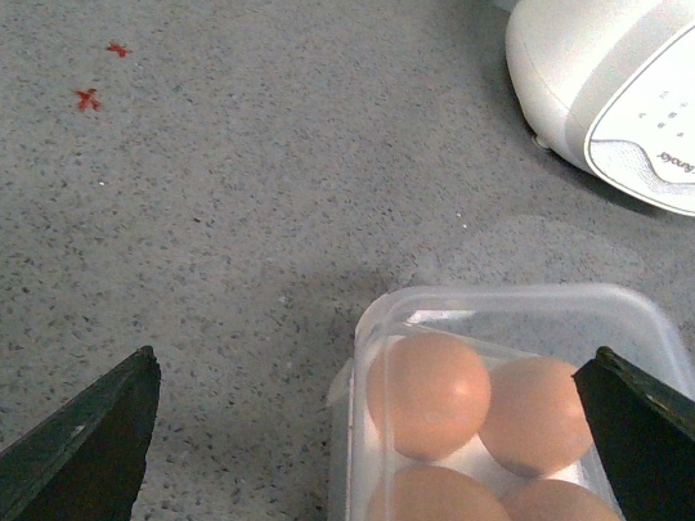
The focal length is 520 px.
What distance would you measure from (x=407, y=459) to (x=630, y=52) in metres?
0.285

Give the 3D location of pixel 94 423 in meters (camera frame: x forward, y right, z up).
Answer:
(0.074, -0.038, -0.024)

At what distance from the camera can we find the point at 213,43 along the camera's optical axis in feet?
1.052

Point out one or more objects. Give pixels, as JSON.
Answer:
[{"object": "box", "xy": [515, 310]}]

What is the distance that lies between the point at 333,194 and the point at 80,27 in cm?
17.3

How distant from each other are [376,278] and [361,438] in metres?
0.107

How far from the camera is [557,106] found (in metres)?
0.365

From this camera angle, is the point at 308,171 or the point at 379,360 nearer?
the point at 379,360

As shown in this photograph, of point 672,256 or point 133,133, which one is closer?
point 133,133

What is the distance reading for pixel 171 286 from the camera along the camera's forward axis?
8.34 inches

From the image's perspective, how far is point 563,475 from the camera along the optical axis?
18.2 centimetres

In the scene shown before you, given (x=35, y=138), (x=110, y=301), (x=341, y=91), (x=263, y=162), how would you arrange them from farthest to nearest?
(x=341, y=91) → (x=263, y=162) → (x=35, y=138) → (x=110, y=301)

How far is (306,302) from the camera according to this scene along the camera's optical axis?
9.26 inches

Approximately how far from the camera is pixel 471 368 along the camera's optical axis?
16.9 centimetres

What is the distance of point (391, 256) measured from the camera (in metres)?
0.275

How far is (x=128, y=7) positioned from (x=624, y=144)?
332 mm

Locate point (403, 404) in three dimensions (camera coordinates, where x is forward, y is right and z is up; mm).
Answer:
(165, 18, -46)

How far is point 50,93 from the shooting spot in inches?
9.65
